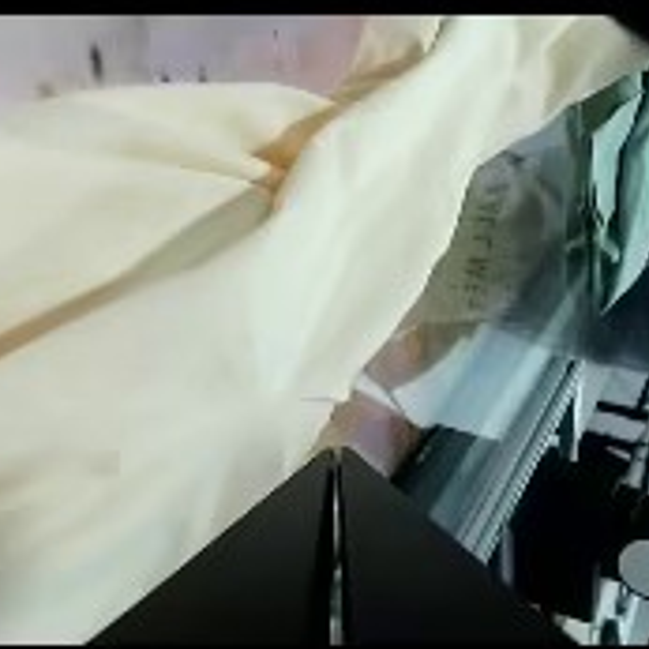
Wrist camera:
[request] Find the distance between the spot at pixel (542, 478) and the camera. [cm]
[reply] 76.6 centimeters.
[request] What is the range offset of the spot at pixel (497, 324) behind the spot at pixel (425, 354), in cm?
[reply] 11.5 centimeters.
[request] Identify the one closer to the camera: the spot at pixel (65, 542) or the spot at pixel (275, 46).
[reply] The spot at pixel (65, 542).
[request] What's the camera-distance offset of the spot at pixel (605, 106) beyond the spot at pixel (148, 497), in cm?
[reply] 45.9 centimeters.
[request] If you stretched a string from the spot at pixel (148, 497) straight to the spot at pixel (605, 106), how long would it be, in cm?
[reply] 60.6 centimeters.
